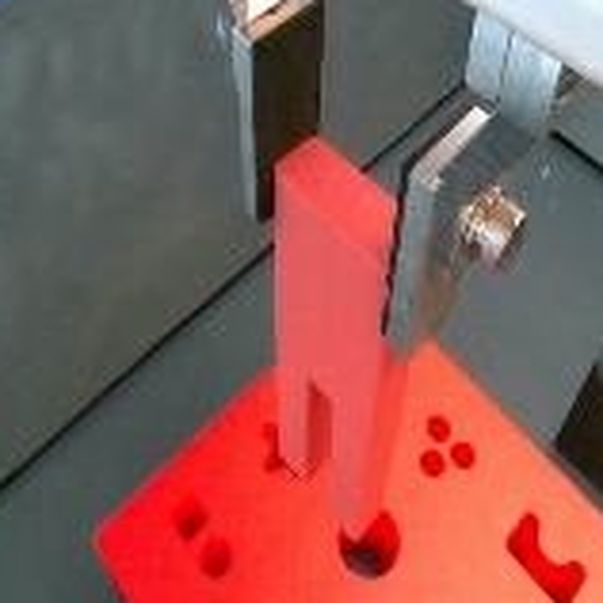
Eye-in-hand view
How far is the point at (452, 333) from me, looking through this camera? 0.469 m.
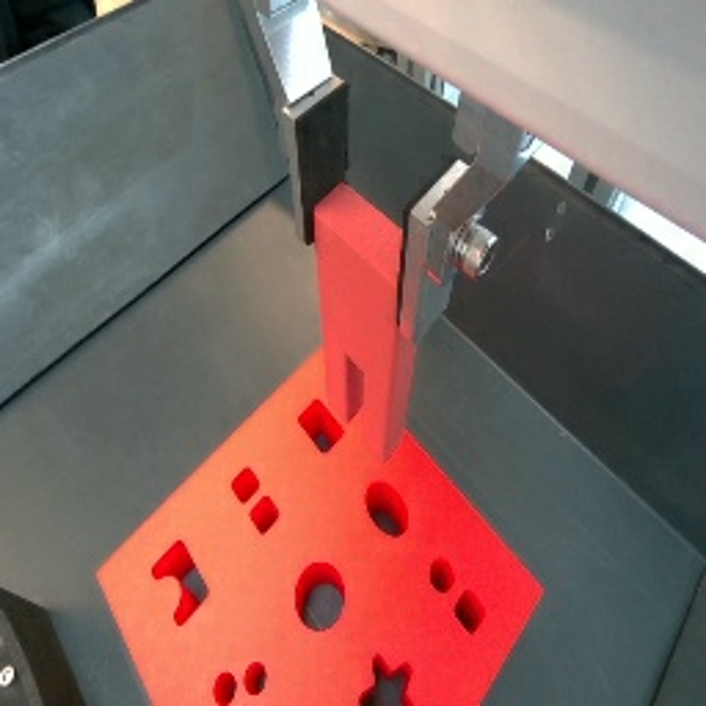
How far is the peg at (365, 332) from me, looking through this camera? 0.161 m.
